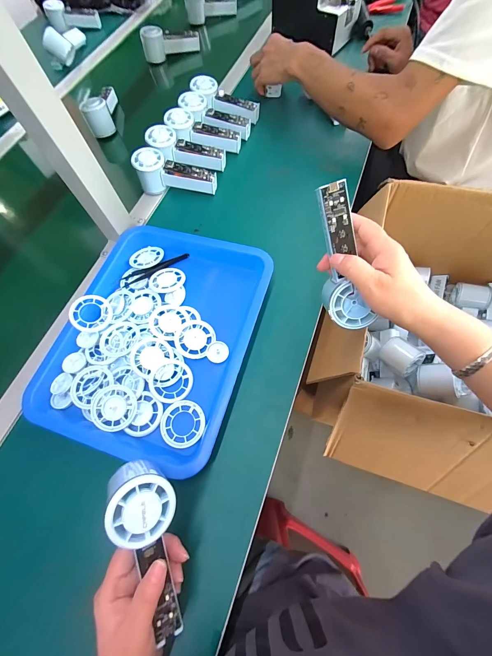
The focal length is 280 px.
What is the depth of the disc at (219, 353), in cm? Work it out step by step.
Edge pixels: (217, 340), (217, 364)
Physical size ≈ 3.3 cm
Size in pixels = 364 − 340 = 24 px
Distance from the camera = focal length × physical size / size in pixels = 280 × 3.3 / 24 = 38.5 cm
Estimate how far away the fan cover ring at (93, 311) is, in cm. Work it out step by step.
Edge pixels: (68, 313), (113, 313)
Physical size ≈ 6.7 cm
Size in pixels = 113 − 68 = 45 px
Distance from the camera = focal length × physical size / size in pixels = 280 × 6.7 / 45 = 41.7 cm
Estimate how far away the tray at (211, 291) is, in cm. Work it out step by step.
Edge pixels: (195, 234), (110, 456)
Physical size ≈ 35.3 cm
Size in pixels = √((195 − 110)² + (456 − 234)²) = 238 px
Distance from the camera = focal length × physical size / size in pixels = 280 × 35.3 / 238 = 41.5 cm
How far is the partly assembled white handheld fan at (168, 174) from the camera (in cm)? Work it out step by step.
Edge pixels: (136, 173), (216, 173)
Physical size ≈ 15.1 cm
Size in pixels = 216 − 136 = 80 px
Distance from the camera = focal length × physical size / size in pixels = 280 × 15.1 / 80 = 52.9 cm
